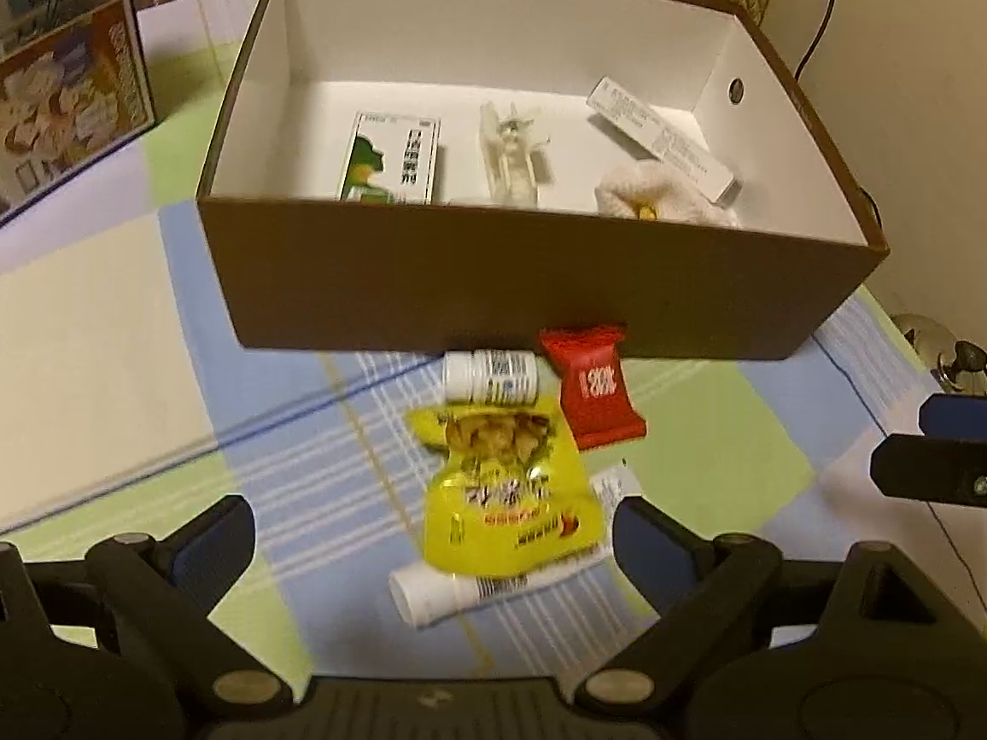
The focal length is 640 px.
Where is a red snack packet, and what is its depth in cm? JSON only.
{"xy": [594, 399], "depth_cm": 32.2}
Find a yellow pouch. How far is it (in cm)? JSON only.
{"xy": [514, 504], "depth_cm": 28.3}
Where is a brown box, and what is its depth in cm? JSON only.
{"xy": [347, 34], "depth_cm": 42.5}
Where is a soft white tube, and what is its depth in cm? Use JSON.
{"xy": [423, 592], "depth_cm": 25.7}
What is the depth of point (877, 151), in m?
0.733
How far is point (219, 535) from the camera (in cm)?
12.3
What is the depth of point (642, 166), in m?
0.373
